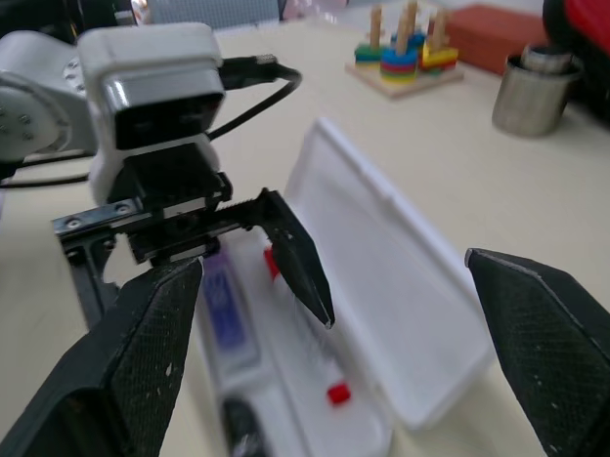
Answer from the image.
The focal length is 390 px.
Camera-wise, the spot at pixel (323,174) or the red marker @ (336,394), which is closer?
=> red marker @ (336,394)
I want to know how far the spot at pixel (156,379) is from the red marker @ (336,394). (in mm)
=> 170
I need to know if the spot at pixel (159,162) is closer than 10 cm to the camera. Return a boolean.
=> False
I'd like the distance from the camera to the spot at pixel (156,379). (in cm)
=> 7.1
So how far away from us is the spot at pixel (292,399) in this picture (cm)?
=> 22.5
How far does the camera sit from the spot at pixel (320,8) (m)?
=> 0.861
